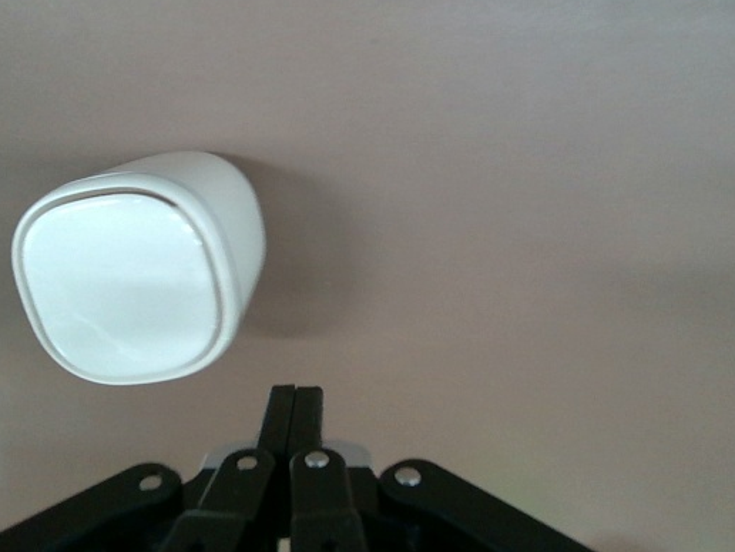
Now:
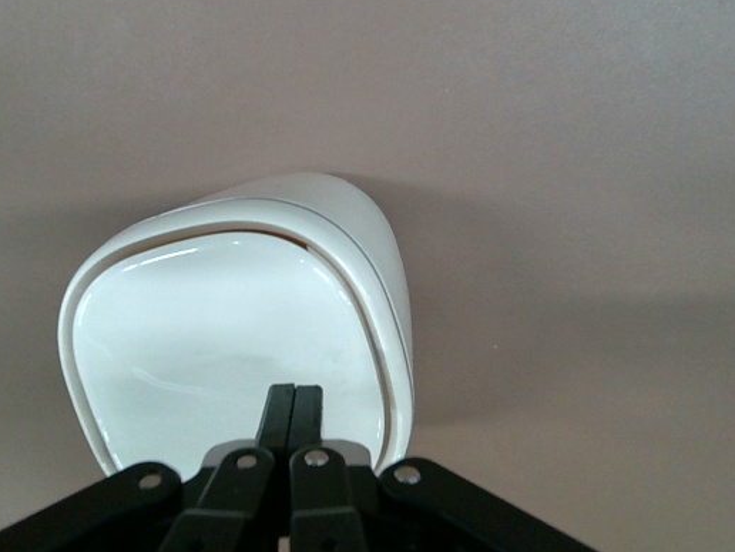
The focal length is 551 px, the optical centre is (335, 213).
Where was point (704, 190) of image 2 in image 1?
[466, 181]
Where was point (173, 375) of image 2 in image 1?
[89, 280]
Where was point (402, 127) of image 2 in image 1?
[266, 124]
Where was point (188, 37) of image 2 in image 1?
[114, 46]
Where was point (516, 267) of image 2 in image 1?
[342, 226]
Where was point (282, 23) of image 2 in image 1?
[183, 42]
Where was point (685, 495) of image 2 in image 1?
[451, 386]
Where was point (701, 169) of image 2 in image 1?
[465, 167]
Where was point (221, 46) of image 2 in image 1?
[138, 54]
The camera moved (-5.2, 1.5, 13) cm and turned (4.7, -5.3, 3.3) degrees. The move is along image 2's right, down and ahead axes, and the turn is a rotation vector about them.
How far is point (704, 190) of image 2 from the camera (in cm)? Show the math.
In image 1: (466, 181)
Lens distortion: small
With the camera's turn undone = (466, 181) rotated by (-4.7, 5.3, -3.3) degrees = (520, 217)
Disparity in x = 520 - 704 = -184 px
Pixels from centre = 520 - 335 = 185 px
Depth = (focal length * move right - pixels from centre * move ahead) / disparity = (551 * (-5.2) - 185 * 13) / (-184) = (-2865.2 - 2405) / (-184) = -5270.2 / (-184) = 28.6 cm
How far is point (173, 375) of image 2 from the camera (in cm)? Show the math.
In image 1: (89, 280)
Lens distortion: small
With the camera's turn undone = (89, 280) rotated by (-4.7, 5.3, -3.3) degrees = (150, 336)
Disparity in y = 336 - 375 = -39 px
Pixels from centre = 336 - 213 = 123 px
Depth = (focal length * move down - pixels from centre * move ahead) / disparity = (551 * 1.5 - 123 * 13) / (-39) = (826.5 - 1599) / (-39) = -772.5 / (-39) = 19.8 cm
